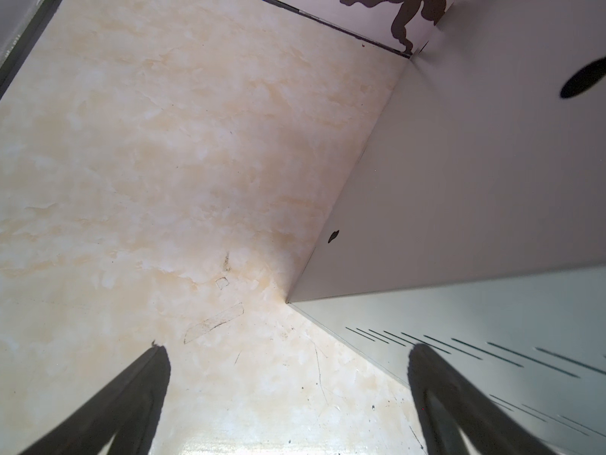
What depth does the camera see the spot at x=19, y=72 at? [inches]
11.0

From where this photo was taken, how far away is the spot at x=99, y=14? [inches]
13.1

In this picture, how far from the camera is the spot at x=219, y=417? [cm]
26.2

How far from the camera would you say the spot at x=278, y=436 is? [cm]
27.5

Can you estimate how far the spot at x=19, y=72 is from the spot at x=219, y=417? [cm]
44.1

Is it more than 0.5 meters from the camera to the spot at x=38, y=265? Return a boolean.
False

